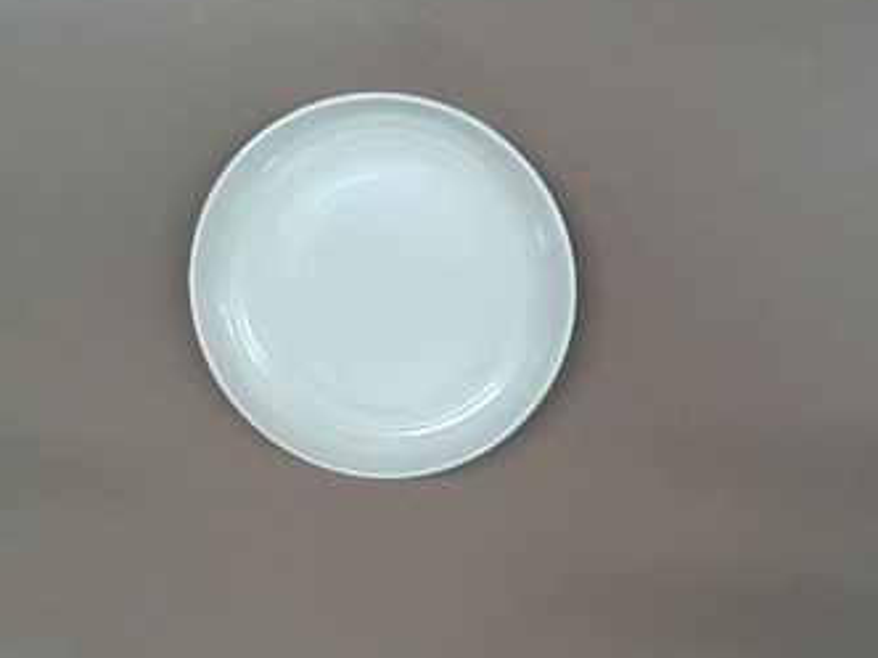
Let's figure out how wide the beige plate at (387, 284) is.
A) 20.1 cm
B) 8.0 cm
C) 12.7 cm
A) 20.1 cm
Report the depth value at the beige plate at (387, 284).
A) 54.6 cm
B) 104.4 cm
A) 54.6 cm
